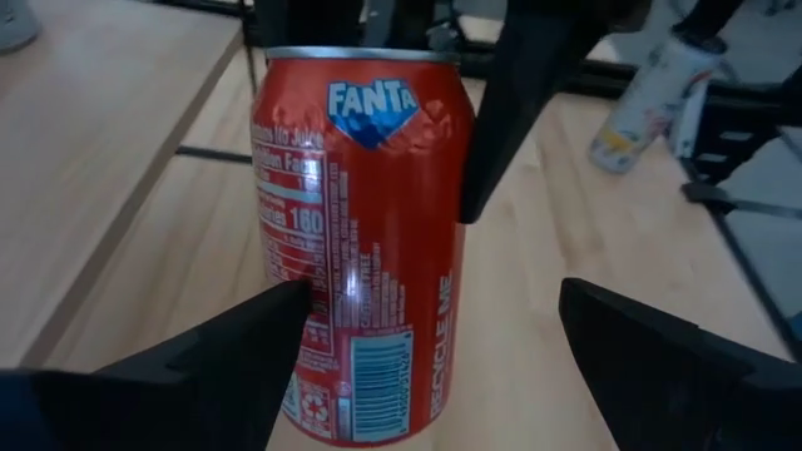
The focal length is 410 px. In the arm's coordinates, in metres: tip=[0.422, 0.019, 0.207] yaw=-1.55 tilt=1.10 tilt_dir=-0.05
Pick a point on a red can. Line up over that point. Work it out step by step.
Red can: at (364, 112)
Going straight down, the gripper lands at: (434, 319)
Offset right in the image ≈ -0.024 m
Offset up in the image ≈ 0.025 m
Image right, in the arm's axes = (cos(yaw), sin(yaw)) = (cos(-1.55), sin(-1.55)) = (0.021, -1.000)
Image up, in the arm's axes = (-sin(yaw), cos(yaw)) = (1.000, 0.021)
Move = offset right * image right + offset up * image up = -0.024 * (0.021, -1.000) + 0.025 * (1.000, 0.021) = (0.024, 0.025) m
New position = tip + move = (0.422, 0.019) + (0.024, 0.025) = (0.446, 0.044) m
Distance to move = sqrt(0.024^2 + 0.025^2) = 0.035 m
Already lined up (within 0.02 m)? 0.035 >= 0.02, so no
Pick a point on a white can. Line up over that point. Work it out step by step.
White can: at (681, 64)
Going straight down, the gripper lands at: (434, 319)
Offset right in the image ≈ 0.260 m
Offset up in the image ≈ 0.311 m
Image right, in the arm's axes = (cos(yaw), sin(yaw)) = (cos(-1.55), sin(-1.55)) = (0.021, -1.000)
Image up, in the arm's axes = (-sin(yaw), cos(yaw)) = (1.000, 0.021)
Move = offset right * image right + offset up * image up = 0.260 * (0.021, -1.000) + 0.311 * (1.000, 0.021) = (0.316, -0.253) m
New position = tip + move = (0.422, 0.019) + (0.316, -0.253) = (0.738, -0.234) m
Distance to move = sqrt(0.316^2 + (-0.253)^2) = 0.405 m
Already lined up (within 0.02 m)? 0.405 >= 0.02, so no
